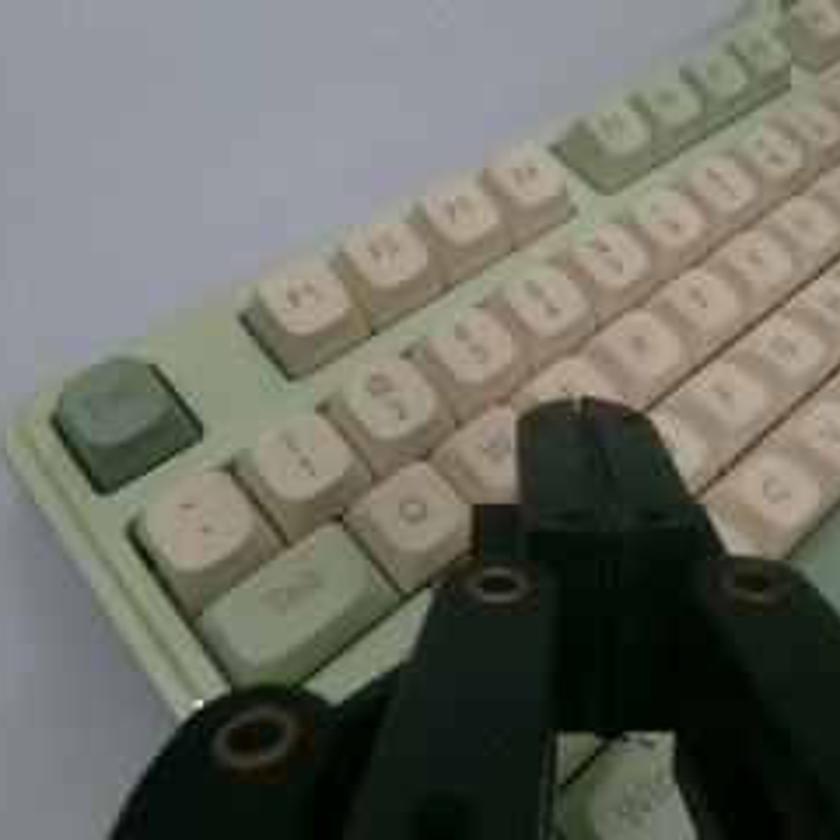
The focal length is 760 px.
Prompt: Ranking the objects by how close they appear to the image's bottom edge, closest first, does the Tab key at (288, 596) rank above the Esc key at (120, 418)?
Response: yes

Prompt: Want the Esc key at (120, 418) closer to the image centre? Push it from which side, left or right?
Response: left

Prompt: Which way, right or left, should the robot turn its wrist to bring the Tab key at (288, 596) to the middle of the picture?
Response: left

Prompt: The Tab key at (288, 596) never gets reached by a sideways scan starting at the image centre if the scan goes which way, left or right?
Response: right

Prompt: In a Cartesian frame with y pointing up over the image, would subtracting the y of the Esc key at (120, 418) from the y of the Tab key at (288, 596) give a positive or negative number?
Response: negative

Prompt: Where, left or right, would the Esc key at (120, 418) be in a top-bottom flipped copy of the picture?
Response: left

